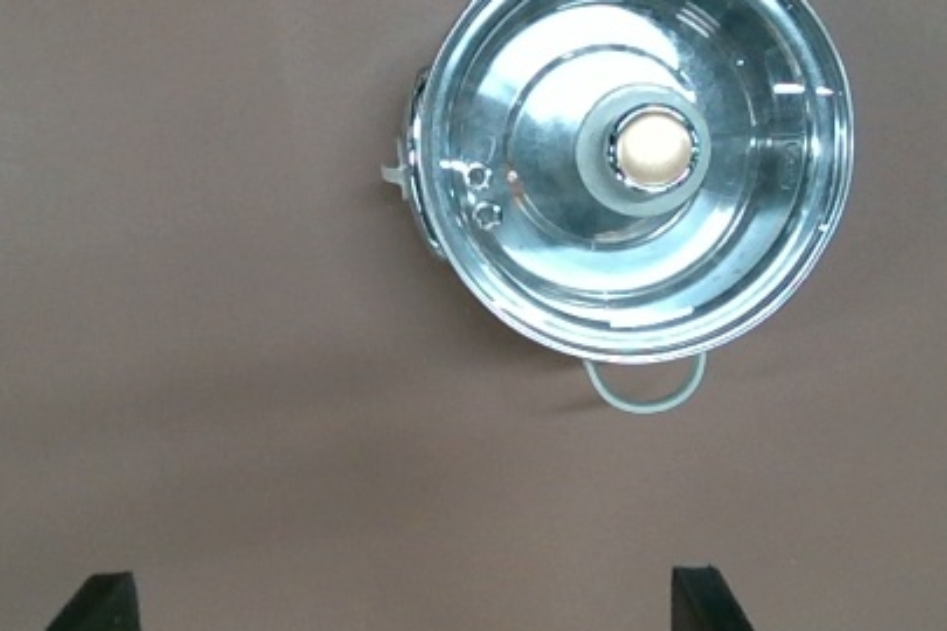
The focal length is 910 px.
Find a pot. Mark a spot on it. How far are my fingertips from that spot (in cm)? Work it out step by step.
Where the fingertips would meet: pixel (406, 585), depth ≈ 16.4 cm
Pot: pixel (625, 169), depth ≈ 45.6 cm
Ahead = object depth - fingertip depth = 45.6 - 16.4 = 29.2 cm
Right of the fingertips ≈ 9.1 cm
Down from the fingertips ≈ -10.3 cm
Distance = √(ahead² + right² + down²) = √(29.2² + 9.1² + (-10.3)²) = 32.3 cm
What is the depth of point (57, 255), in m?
0.641
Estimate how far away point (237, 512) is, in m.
0.661
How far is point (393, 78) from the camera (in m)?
0.627
